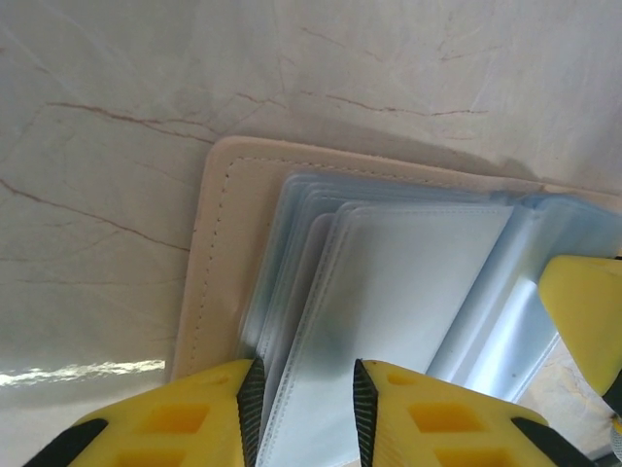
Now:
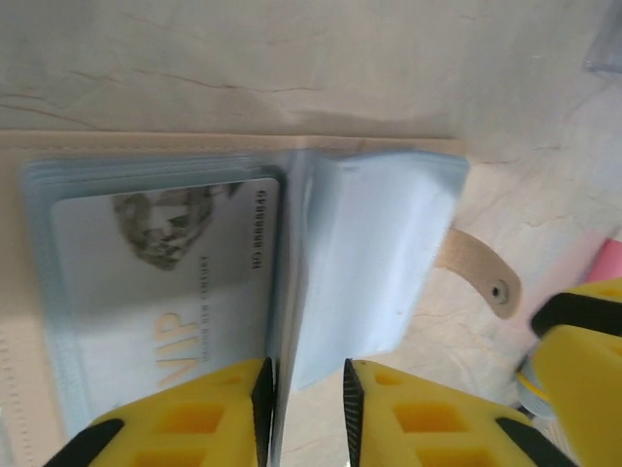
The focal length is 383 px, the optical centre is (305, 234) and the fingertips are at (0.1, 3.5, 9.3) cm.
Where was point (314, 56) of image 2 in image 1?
[485, 75]
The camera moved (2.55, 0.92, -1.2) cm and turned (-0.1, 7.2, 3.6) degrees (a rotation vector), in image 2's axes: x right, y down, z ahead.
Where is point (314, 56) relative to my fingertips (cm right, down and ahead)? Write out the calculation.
In image 1: (485, 75)
Lens distortion: small
With the camera's turn undone = (485, 75) rotated by (0.1, -7.2, -3.6) degrees = (420, 73)
Disparity in x = 420 − 314 = 106 px
Pixels from centre = 420 − 305 = 115 px
Depth = (focal length × move right − pixels from centre × move ahead) / disparity = (383 × 2.55 − 115 × (-1.2)) / 106 = (976.65 − (-138)) / 106 = 1114.65 / 106 = 10.5 cm
Right of the camera = (x − centre x) × depth / focal length = (314 − 305) × 10.5 / 383 = 0.2 cm
Down from the camera = (y − centre y) × depth / focal length = (56 − 234) × 10.5 / 383 = -4.9 cm
Offset = (right, down, depth) − fingertips = (0.2, -4.9, 10.5) − (0.1, 3.5, 9.3) = (0.1, -8.4, 1.2) cm
Is that point where the fingertips would close? no
